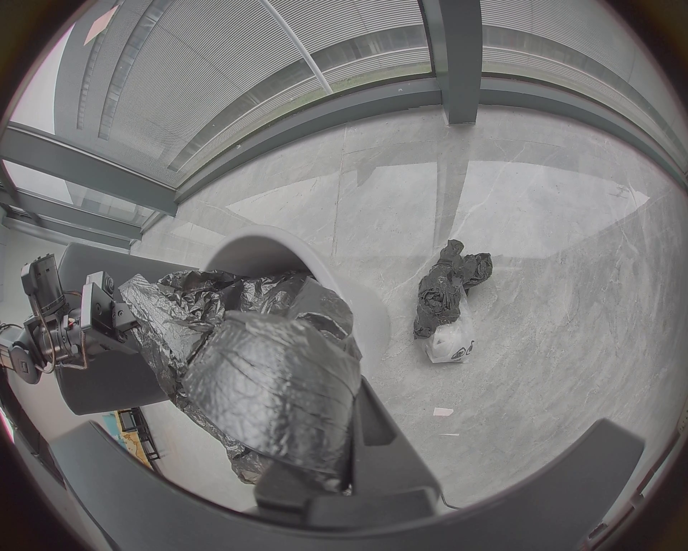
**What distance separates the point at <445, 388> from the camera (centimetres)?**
26.8 centimetres.

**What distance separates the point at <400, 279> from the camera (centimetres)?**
33.5 centimetres.

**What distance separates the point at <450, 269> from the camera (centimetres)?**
24.1 centimetres.

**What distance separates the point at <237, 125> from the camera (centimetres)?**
48.7 centimetres.

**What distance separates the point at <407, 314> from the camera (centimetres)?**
32.0 centimetres.

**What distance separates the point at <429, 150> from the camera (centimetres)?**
34.1 centimetres.

